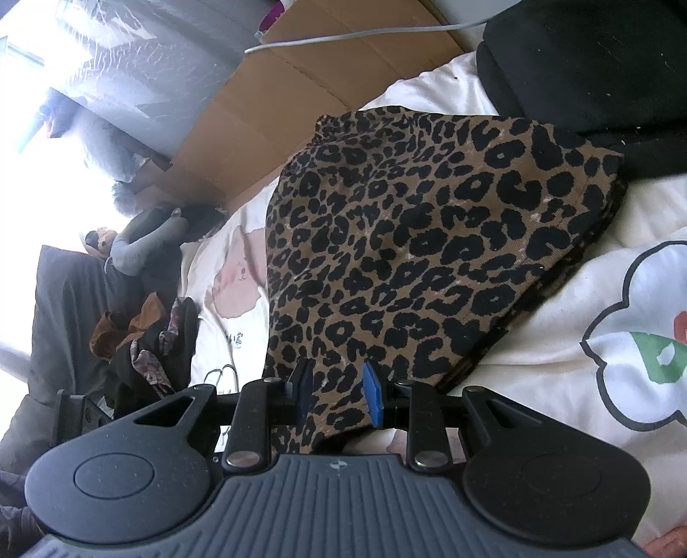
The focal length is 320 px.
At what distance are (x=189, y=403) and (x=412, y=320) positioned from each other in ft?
0.525

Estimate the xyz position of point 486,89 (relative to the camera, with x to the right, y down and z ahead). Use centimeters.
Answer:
(14.3, -19.8, 24.3)

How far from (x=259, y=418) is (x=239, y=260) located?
493 millimetres

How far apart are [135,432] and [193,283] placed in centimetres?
68.9

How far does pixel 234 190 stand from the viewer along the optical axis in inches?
32.23

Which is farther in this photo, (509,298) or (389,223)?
(389,223)

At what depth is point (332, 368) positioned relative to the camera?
0.251 meters

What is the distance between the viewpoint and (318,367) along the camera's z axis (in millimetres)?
264

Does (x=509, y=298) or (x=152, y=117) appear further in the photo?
(x=152, y=117)

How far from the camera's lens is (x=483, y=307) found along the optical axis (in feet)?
0.565

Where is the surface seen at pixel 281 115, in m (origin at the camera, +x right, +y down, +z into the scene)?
(-0.110, -0.338, 0.541)

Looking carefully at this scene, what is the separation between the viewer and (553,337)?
0.481 ft

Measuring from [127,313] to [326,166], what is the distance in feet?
2.526

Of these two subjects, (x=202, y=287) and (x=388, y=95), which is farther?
(x=202, y=287)

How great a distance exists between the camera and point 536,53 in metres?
0.175

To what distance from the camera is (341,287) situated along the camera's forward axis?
281 millimetres

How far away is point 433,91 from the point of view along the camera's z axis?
0.318 m
